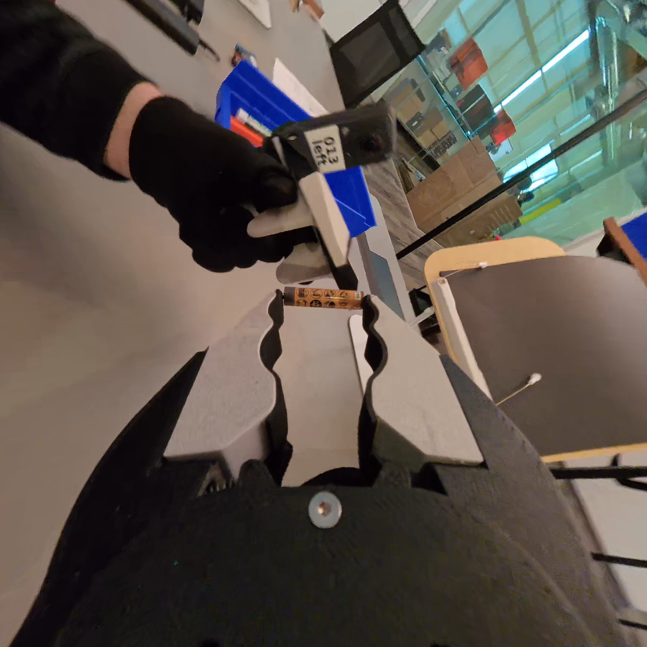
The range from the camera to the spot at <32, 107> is 7.1 inches.
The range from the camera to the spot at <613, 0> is 132.7 inches.
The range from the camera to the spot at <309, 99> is 34.7 inches.
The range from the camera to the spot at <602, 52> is 154.7 inches.
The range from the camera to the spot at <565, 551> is 1.9 inches.
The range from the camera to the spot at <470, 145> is 119.8 inches.
